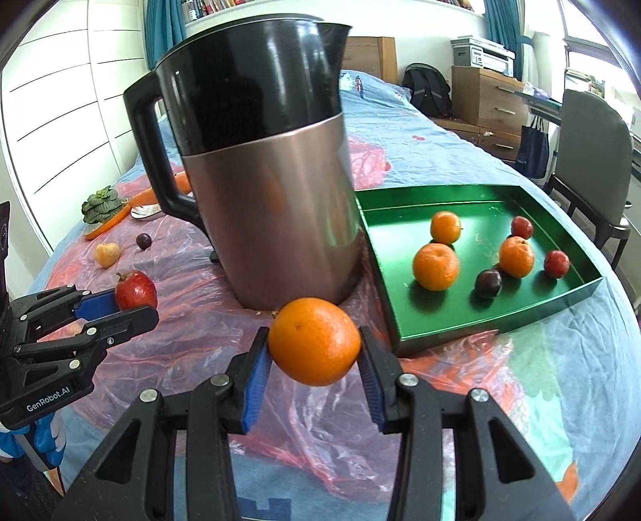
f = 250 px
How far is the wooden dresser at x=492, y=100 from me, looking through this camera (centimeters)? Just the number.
96.6
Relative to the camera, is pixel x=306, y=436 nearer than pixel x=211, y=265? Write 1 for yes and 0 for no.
1
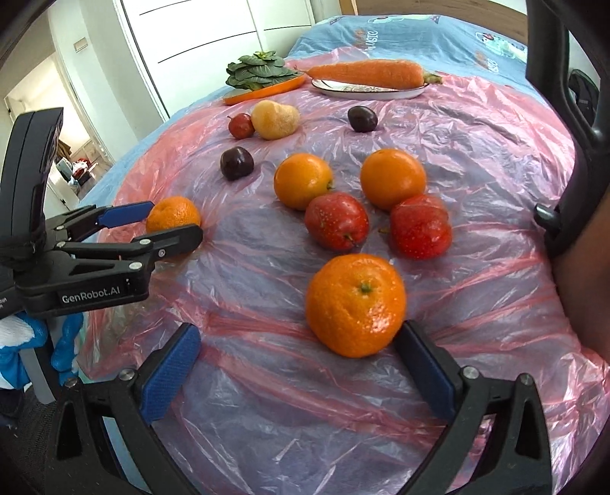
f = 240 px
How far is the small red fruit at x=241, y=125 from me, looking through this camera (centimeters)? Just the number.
23.3
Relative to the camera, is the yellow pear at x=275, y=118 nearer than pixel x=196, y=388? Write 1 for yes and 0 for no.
0
